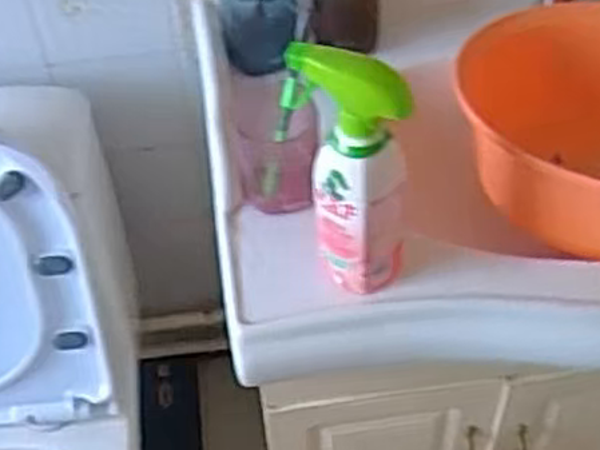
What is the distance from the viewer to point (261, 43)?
37.67 inches

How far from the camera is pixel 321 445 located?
1001mm

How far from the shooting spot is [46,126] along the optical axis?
114.4 centimetres

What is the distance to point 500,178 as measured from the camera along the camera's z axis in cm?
82.6

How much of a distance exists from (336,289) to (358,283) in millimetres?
22

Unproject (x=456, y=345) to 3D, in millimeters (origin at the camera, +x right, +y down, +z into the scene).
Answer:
(138, 106, 807)

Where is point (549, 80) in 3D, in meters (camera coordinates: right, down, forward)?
(0.263, -0.152, 0.967)

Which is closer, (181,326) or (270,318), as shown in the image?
(270,318)

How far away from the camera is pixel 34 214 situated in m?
0.924

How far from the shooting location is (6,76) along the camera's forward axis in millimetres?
1096

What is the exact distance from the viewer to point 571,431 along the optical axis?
1.062 meters

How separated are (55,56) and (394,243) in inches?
20.27

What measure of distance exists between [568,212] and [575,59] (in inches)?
8.94

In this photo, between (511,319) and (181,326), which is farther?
(181,326)

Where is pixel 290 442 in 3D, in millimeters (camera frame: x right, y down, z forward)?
(-10, 235, 992)

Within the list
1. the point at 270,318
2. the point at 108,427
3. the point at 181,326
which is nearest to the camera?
the point at 270,318

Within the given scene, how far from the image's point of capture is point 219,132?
92.7 centimetres

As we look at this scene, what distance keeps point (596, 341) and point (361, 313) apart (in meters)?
0.205

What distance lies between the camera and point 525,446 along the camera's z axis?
3.461 feet

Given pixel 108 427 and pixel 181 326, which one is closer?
pixel 108 427

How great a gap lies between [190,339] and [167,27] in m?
0.579

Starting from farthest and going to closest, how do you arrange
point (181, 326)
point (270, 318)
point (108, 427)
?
point (181, 326) → point (108, 427) → point (270, 318)

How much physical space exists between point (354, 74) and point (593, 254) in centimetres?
31.2
